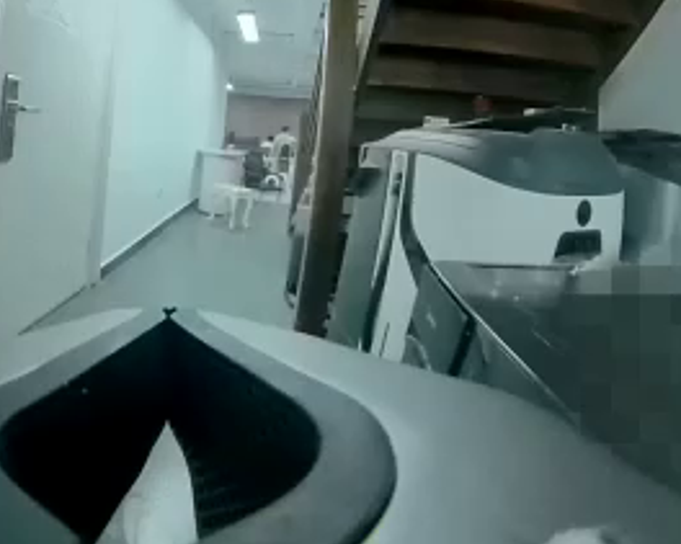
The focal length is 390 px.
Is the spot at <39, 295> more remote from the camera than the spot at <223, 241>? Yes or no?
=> No
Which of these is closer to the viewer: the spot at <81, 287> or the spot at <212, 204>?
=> The spot at <81, 287>
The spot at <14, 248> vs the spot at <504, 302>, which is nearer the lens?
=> The spot at <504, 302>
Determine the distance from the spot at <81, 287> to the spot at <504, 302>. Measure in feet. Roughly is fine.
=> 7 feet
